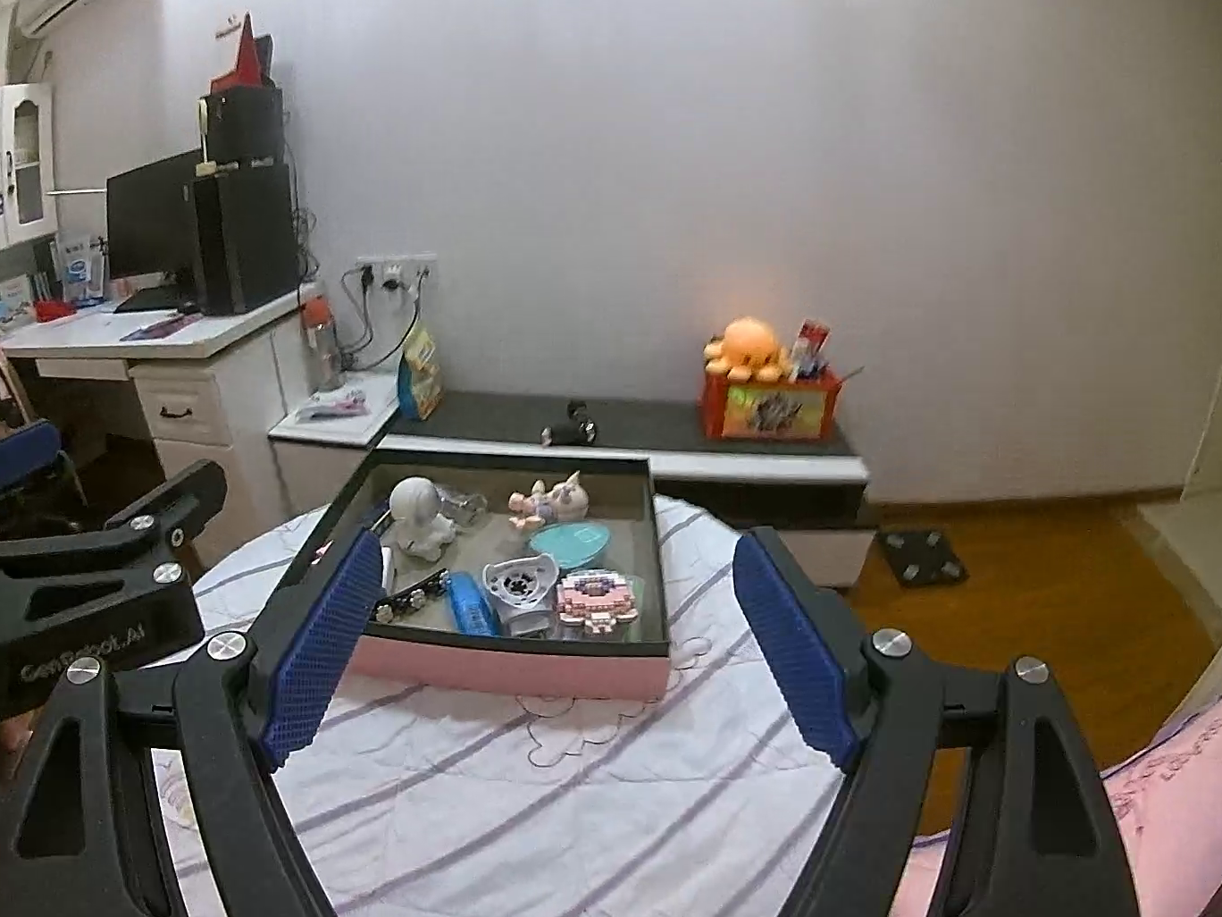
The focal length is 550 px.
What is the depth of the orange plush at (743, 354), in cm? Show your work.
Real span ~ 14.9 cm
Endpoints: (743, 318), (743, 382)
Span in pixels = 382 - 318 = 64 px
Depth = focal length * real span / span in pixels = 550 * 14.9 / 64 = 128.0 cm
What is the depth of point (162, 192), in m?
1.272
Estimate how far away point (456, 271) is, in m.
1.439
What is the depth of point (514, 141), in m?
1.286
